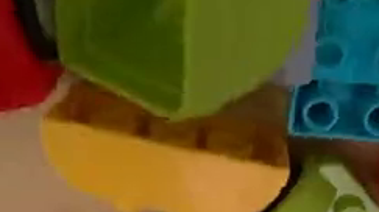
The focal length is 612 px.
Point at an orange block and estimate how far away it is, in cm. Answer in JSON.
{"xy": [160, 167], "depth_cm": 15.9}
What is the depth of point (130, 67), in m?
0.150
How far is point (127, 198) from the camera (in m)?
0.164
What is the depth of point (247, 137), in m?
0.166
